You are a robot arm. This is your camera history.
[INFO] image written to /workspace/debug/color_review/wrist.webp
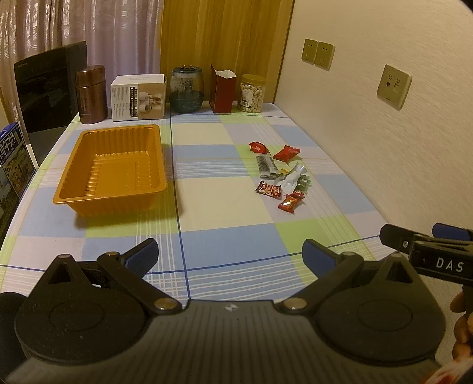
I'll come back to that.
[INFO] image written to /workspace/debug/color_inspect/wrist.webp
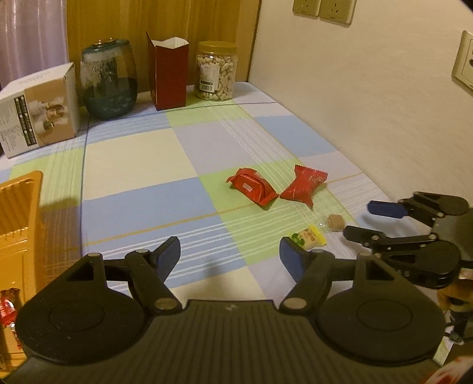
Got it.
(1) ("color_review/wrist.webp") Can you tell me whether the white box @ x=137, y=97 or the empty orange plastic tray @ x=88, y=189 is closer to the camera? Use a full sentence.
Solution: Between the white box @ x=137, y=97 and the empty orange plastic tray @ x=88, y=189, the one closer to the camera is the empty orange plastic tray.
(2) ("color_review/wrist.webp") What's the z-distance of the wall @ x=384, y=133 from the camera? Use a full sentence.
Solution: The camera depth at the wall @ x=384, y=133 is 0.429 m.
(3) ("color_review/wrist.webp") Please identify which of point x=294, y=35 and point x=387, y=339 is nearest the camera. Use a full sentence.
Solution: Looking at point x=294, y=35 and point x=387, y=339, what sits nearer the lens is point x=387, y=339.
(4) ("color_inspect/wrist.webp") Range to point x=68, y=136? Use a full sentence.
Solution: The distance between the lens and point x=68, y=136 is 0.341 m.
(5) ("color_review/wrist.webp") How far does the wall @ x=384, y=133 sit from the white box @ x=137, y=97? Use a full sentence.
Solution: distance from the white box @ x=137, y=97 to the wall @ x=384, y=133 is roughly 0.721 m
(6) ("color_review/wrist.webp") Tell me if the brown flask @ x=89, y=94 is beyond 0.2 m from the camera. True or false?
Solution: True
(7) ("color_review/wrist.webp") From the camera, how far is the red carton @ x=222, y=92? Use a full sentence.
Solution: The red carton @ x=222, y=92 has a depth from the camera of 0.723 m.
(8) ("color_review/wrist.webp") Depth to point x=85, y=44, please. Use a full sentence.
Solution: The distance between the lens and point x=85, y=44 is 0.768 m.
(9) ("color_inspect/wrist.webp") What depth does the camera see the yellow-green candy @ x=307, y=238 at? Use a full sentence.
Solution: The yellow-green candy @ x=307, y=238 lies at roughly 0.239 m from the camera.
